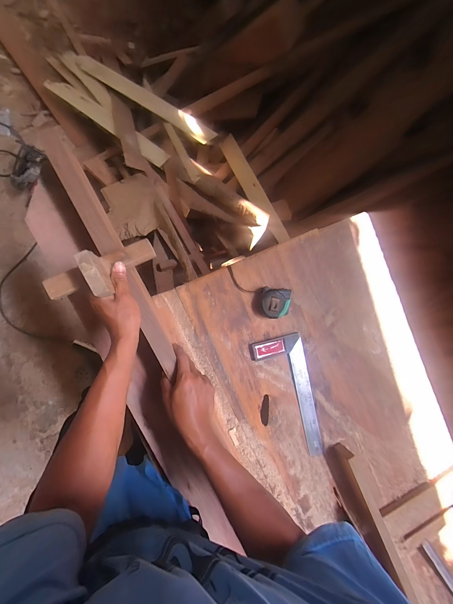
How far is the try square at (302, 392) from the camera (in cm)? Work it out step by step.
Edges: (283, 336), (312, 456)
Real span ≈ 29.4 cm
Span in the image = √((312 - 283)² + (456 - 336)²) = 123 px
Focal length ≈ 250 px
Depth = focal length · real span / span in the image = 250 · 29.4 / 123 = 59.8 cm
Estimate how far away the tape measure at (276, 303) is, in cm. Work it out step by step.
Edges: (276, 288), (276, 319)
Real span ≈ 7.0 cm
Span in the image = 319 - 288 = 31 px
Depth = focal length · real span / span in the image = 250 · 7.0 / 31 = 56.5 cm
